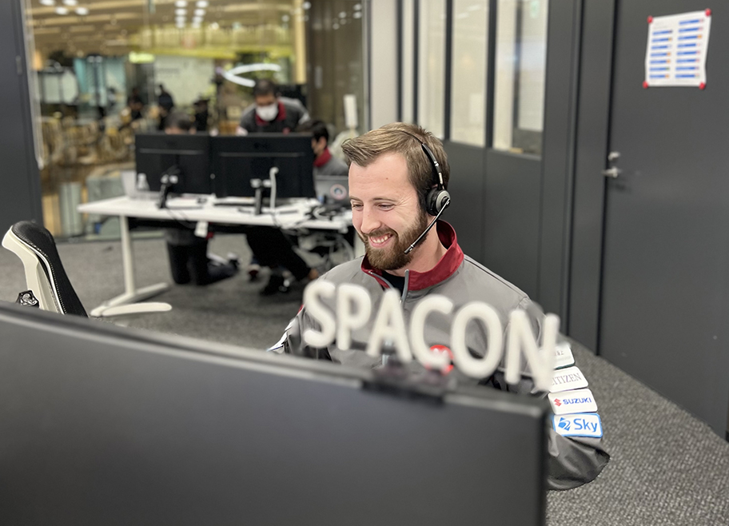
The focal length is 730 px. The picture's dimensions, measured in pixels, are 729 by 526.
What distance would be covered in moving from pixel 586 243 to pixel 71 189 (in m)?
4.84

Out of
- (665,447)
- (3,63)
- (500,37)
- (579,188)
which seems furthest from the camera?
(3,63)

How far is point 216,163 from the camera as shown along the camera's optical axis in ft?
14.0

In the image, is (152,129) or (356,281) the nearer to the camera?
(356,281)

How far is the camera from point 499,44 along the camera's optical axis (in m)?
4.44

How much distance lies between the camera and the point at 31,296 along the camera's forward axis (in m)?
1.47

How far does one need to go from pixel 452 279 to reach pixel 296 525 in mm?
865

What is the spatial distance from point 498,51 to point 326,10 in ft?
9.02

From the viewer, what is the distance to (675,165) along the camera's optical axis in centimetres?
300

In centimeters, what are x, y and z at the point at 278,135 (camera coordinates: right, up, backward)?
(-48, 70, -406)

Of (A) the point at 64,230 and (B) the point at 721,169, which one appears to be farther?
(A) the point at 64,230

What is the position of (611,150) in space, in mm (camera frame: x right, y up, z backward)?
(1172, 532, -3467)

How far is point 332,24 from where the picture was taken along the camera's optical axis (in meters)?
6.75

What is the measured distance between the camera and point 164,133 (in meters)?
4.35

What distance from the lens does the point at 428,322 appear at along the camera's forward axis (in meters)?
1.30

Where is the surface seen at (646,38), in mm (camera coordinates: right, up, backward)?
(1212, 965, -3150)

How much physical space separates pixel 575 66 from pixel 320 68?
3.60 meters

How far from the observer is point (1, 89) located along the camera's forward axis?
617cm

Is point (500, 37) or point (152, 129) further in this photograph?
point (152, 129)

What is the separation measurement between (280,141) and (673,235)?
83.1 inches

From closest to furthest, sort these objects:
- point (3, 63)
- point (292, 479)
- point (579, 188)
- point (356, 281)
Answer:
point (292, 479)
point (356, 281)
point (579, 188)
point (3, 63)

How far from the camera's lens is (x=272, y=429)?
0.57 metres

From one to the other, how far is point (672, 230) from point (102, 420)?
9.35ft
